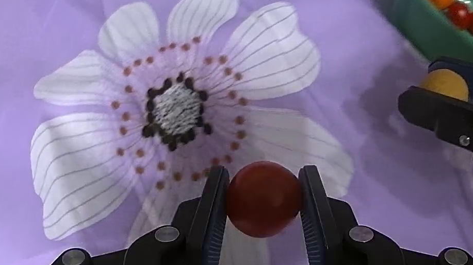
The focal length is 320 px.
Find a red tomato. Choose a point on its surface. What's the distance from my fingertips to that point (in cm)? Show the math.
Where the fingertips would meet: at (265, 176), depth ≈ 13.1 cm
Red tomato: at (263, 194), depth ≈ 10.3 cm
Ahead = object depth - fingertip depth = 10.3 - 13.1 = -2.8 cm
Right of the fingertips ≈ -0.1 cm
Down from the fingertips ≈ -0.1 cm
Straight-line distance = √(ahead² + right² + down²) = √((-2.8)² + (-0.1)² + (-0.1)²) = 2.8 cm
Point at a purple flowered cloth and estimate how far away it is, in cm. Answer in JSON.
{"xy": [68, 94], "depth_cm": 19.1}
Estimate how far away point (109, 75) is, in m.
0.201
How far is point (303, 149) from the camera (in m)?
0.216
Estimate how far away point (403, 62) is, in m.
0.236
